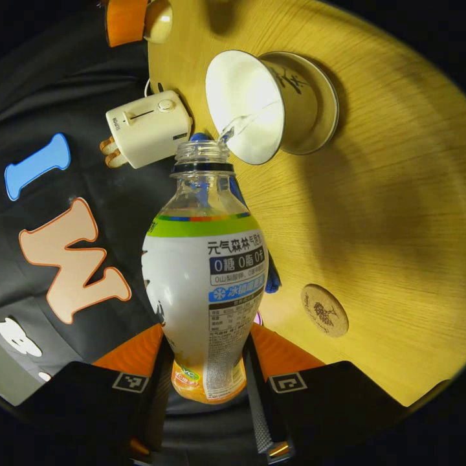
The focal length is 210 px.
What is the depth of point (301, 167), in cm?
15.8
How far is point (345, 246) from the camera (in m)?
0.148
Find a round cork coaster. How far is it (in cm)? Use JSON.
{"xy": [327, 303], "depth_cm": 20.3}
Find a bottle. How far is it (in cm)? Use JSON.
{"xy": [202, 250], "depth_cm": 7.1}
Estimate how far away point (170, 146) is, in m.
0.408
